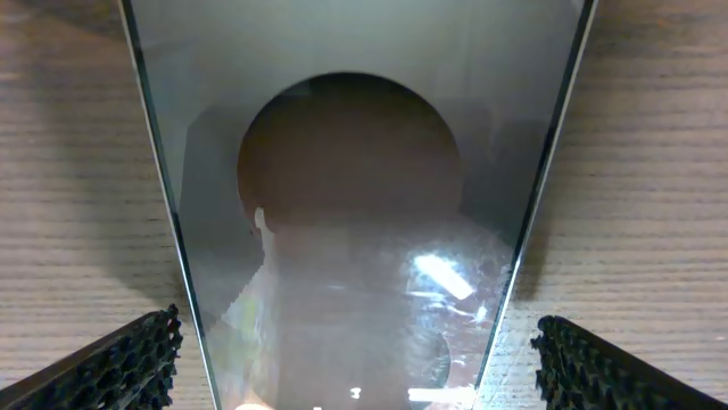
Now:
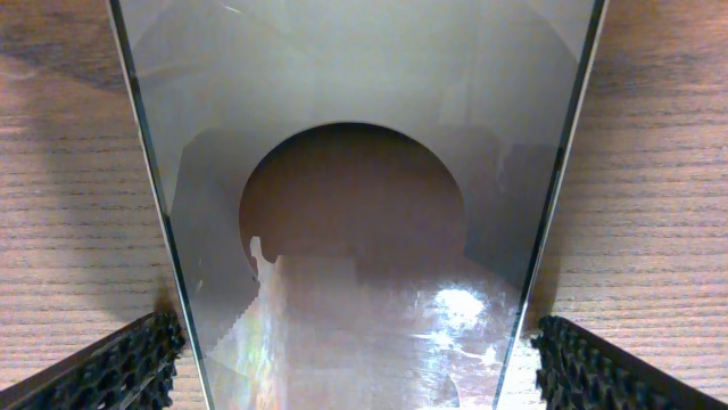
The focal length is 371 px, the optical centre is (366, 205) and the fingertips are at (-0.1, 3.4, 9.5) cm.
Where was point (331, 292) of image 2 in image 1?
[328, 249]
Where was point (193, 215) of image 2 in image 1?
[192, 169]
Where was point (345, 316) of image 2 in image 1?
[341, 274]
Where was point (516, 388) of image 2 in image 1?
[505, 348]
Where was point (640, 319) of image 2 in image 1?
[627, 283]
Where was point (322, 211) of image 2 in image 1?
[321, 166]
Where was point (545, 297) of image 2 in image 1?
[536, 260]
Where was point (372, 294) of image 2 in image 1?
[368, 252]
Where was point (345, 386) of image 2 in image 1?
[339, 343]
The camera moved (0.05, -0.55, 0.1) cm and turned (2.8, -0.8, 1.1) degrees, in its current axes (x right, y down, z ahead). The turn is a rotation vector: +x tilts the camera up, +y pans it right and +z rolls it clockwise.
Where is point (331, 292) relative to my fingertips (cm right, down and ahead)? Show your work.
In image 1: (328, 249)
Lens distortion: small
With the camera's turn undone = (328, 249) rotated by (-2.8, 0.8, -1.1) degrees = (334, 268)
Parallax in y = 268 - 292 = -24 px
Pixels from centre = 268 - 205 = 63 px
Depth = (focal length * move down - pixels from centre * move ahead) / parallax = (371 * (-0.55) - 63 * 0.1) / (-24) = (-204.05 - 6.3) / (-24) = -210.35 / (-24) = 8.8 cm
Right of the camera = (x - centre x) * depth / focal length = (331 - 366) * 8.8 / 371 = -0.8 cm
Down from the camera = (y - centre y) * depth / focal length = (292 - 205) * 8.8 / 371 = 2.1 cm
Offset = (right, down, depth) - fingertips = (-0.8, 2.1, 8.8) - (-0.1, 3.4, 9.5) = (-0.7, -1.3, -0.7) cm
Would closing now pinch that exact spot? maybe
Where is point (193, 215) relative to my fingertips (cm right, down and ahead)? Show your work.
In image 1: (192, 169)
Lens distortion: small
With the camera's turn undone = (192, 169) rotated by (-2.8, 0.8, -1.1) degrees = (198, 191)
Parallax in y = 191 - 215 = -24 px
Pixels from centre = 191 - 205 = -14 px
Depth = (focal length * move down - pixels from centre * move ahead) / parallax = (371 * (-0.55) - (-14) * 0.1) / (-24) = (-204.05 - (-1.4)) / (-24) = -202.65 / (-24) = 8.4 cm
Right of the camera = (x - centre x) * depth / focal length = (193 - 366) * 8.4 / 371 = -3.9 cm
Down from the camera = (y - centre y) * depth / focal length = (215 - 205) * 8.4 / 371 = 0.2 cm
Offset = (right, down, depth) - fingertips = (-3.9, 0.2, 8.4) - (-0.1, 3.4, 9.5) = (-3.8, -3.2, -1.1) cm
Would closing now pinch that exact spot? no
